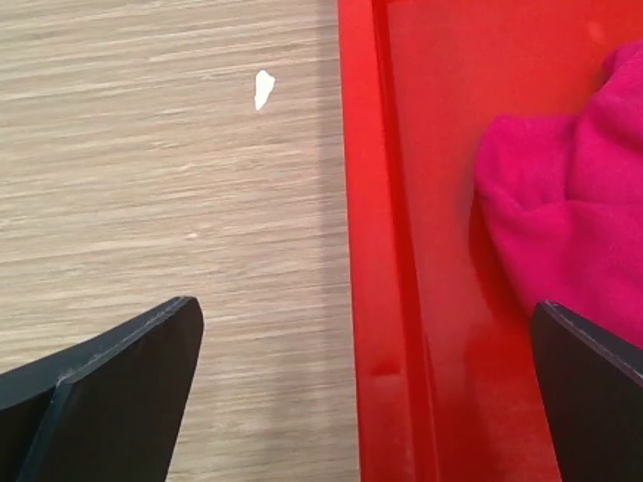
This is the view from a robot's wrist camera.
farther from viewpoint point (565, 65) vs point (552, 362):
Point (565, 65)
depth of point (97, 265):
27.2 centimeters
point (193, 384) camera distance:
23.3 centimeters
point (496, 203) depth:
22.2 centimeters
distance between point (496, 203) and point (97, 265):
17.9 centimeters
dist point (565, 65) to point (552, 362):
21.1 centimeters
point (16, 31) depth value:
38.3 centimeters
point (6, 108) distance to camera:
34.2 centimeters
